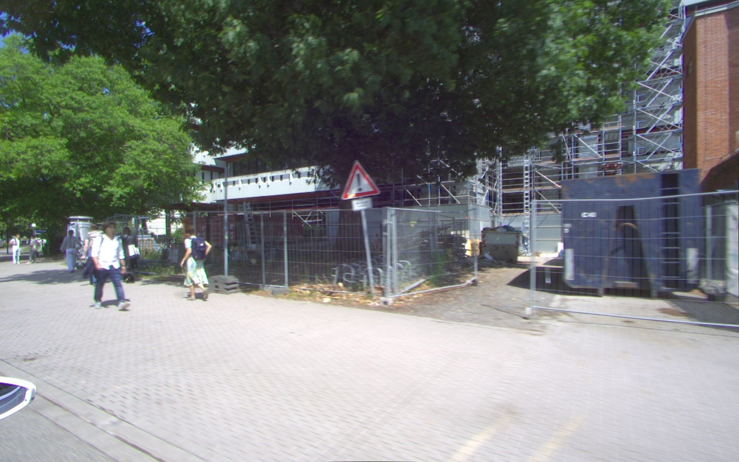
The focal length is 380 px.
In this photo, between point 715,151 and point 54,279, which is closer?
point 54,279

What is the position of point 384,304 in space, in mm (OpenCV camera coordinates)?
(298, 1318, 7817)

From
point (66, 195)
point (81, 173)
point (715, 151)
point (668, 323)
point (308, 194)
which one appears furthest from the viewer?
point (308, 194)

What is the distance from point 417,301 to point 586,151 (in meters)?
28.9

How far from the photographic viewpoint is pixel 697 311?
6.97 m

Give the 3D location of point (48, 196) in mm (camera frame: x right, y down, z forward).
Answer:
(-22371, -2814, 26282)

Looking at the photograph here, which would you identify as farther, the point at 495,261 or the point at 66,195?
the point at 66,195

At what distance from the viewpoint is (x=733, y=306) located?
7.32 meters

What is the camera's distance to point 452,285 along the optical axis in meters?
10.2

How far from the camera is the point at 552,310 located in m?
6.45

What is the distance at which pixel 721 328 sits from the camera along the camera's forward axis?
5699 mm

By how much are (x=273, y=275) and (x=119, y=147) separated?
22.1m

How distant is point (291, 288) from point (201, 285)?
200 centimetres

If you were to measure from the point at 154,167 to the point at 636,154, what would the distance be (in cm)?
4010

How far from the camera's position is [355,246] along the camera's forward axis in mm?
17145

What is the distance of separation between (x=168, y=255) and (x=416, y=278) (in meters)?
12.6

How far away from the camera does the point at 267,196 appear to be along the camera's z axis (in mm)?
39734

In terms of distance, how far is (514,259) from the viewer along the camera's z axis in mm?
18112

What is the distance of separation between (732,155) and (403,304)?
18.3 m

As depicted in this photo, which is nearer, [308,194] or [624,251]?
[624,251]

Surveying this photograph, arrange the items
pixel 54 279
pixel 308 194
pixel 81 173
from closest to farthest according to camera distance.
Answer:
pixel 54 279 < pixel 81 173 < pixel 308 194

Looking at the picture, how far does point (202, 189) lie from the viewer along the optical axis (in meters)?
40.7

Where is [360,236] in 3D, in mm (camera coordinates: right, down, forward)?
(-428, -48, 17296)
